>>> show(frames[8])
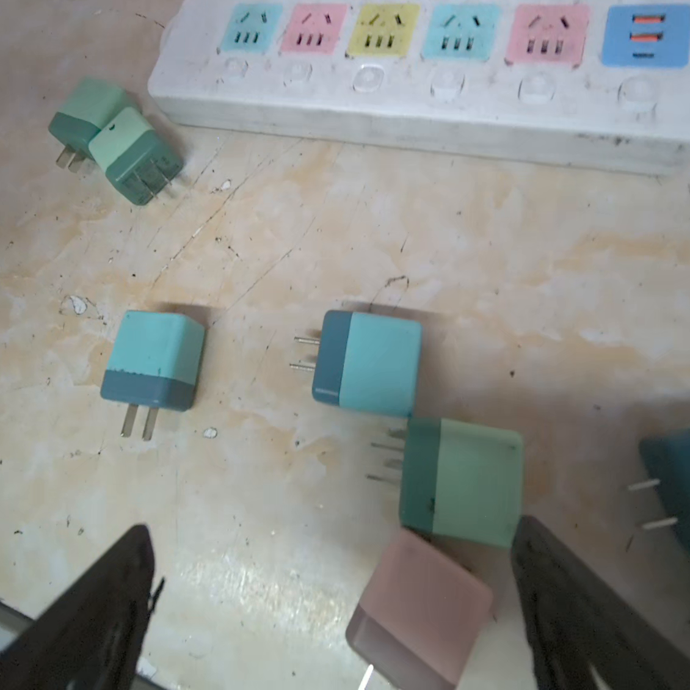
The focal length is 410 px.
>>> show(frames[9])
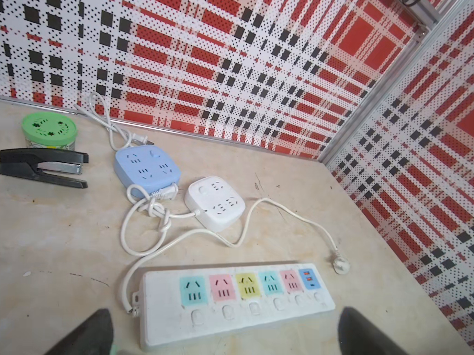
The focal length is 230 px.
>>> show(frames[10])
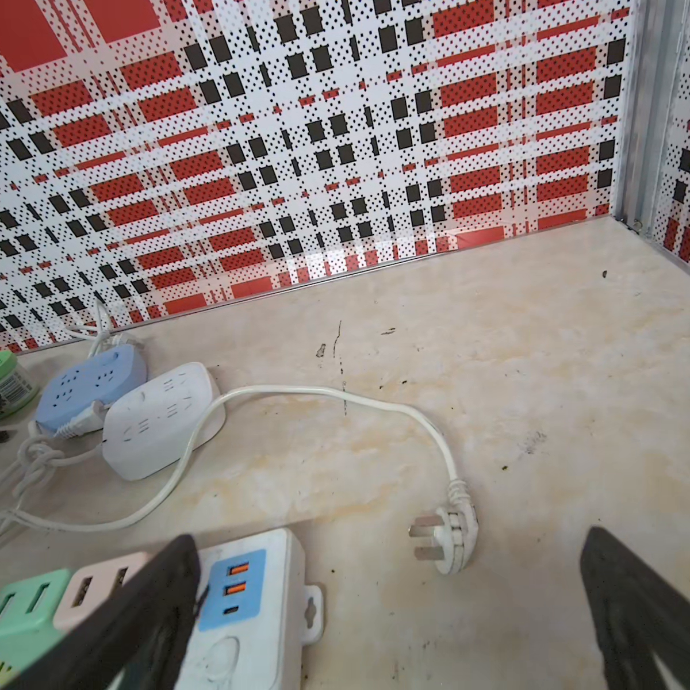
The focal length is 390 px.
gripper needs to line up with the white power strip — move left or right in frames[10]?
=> left
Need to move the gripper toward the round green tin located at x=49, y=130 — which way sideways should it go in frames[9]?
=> left
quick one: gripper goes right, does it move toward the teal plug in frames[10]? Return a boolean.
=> false
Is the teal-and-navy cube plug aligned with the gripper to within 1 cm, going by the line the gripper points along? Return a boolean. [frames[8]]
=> false
